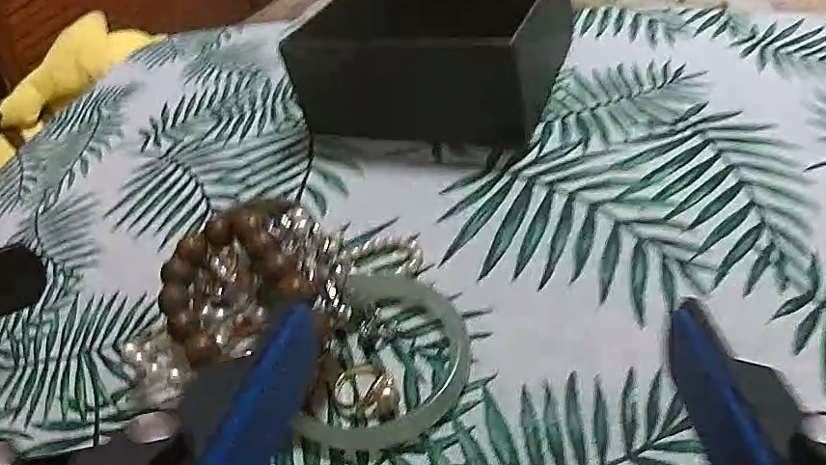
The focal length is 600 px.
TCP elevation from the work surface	6 centimeters
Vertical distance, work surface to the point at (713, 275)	0 centimeters
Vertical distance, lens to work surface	17 centimeters
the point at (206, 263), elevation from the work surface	2 centimeters
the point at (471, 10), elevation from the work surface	2 centimeters
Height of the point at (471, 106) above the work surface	2 centimeters
